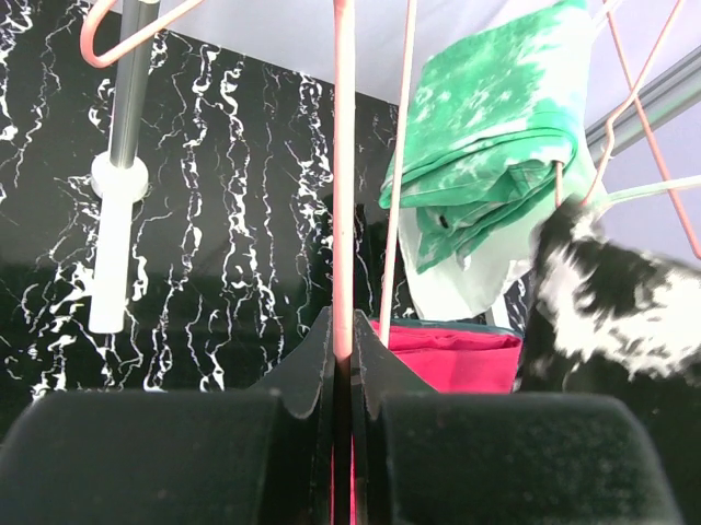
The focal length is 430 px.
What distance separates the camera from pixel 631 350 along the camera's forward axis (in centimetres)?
26.7

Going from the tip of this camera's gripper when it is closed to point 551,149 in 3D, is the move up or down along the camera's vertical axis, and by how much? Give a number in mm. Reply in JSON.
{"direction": "up", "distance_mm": 128}

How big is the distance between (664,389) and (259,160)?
52.7 cm

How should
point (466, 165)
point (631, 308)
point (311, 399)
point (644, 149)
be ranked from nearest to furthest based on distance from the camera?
1. point (311, 399)
2. point (631, 308)
3. point (466, 165)
4. point (644, 149)

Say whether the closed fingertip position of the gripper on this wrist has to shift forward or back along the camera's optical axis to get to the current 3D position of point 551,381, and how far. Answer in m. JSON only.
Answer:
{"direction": "forward", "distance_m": 0.160}

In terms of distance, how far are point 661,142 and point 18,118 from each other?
39.94 inches

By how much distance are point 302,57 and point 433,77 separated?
300mm

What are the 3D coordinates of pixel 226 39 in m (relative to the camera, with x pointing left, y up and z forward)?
(0.194, 0.350, 0.653)

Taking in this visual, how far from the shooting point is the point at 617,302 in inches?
10.93

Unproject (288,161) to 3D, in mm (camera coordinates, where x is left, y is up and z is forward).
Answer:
(94, 155, 630)

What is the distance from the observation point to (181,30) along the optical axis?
631 millimetres

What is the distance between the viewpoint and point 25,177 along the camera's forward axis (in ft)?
1.491

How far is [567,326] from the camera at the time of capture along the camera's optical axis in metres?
0.301

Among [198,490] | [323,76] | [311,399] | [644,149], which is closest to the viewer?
[198,490]

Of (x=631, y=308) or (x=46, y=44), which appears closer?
(x=631, y=308)

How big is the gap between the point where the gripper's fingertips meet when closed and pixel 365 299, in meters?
0.445

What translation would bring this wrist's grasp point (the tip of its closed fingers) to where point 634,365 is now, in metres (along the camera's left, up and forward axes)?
(-0.180, -0.043, 0.116)

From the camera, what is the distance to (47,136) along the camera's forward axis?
483 millimetres

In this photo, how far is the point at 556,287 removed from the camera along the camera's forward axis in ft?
1.011

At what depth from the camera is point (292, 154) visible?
0.640 meters

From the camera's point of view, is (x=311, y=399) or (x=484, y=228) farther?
(x=484, y=228)

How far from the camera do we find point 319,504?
70 mm

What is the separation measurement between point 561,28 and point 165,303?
1.595 ft

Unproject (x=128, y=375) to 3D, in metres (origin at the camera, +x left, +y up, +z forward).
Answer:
(0.223, -0.109, 0.424)

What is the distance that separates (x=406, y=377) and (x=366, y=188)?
613mm

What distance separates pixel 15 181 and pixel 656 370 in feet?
1.955

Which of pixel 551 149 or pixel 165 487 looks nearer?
pixel 165 487
